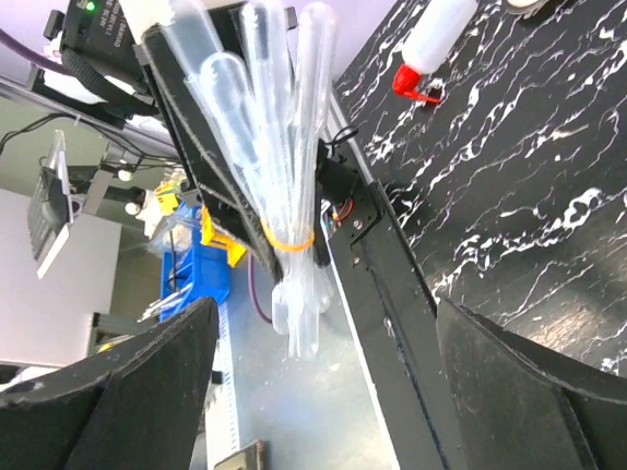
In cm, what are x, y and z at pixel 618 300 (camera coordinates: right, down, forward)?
(25.5, 5.5, 34.1)

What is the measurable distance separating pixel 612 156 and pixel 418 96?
11.13 inches

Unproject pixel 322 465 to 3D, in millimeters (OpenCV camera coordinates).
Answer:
(12, 308, 560)

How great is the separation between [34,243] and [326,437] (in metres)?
0.831

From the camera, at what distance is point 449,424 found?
0.429 metres

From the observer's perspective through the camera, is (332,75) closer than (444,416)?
No

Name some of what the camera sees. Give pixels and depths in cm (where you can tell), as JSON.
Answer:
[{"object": "red cap", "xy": [406, 80], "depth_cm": 60.6}, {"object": "pipettes", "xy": [269, 144]}]

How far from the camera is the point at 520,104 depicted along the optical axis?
47.8 cm

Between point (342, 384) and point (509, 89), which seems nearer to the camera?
point (509, 89)

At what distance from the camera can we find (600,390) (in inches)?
2.51

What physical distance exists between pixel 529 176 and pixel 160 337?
43.8 cm

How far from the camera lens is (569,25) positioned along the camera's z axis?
0.455m

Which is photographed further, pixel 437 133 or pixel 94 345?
pixel 94 345

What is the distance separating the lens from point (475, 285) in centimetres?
45.7

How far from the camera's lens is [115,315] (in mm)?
2394

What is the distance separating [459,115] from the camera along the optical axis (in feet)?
1.806

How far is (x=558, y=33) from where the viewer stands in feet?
1.521

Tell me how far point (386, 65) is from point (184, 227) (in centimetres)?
61.2
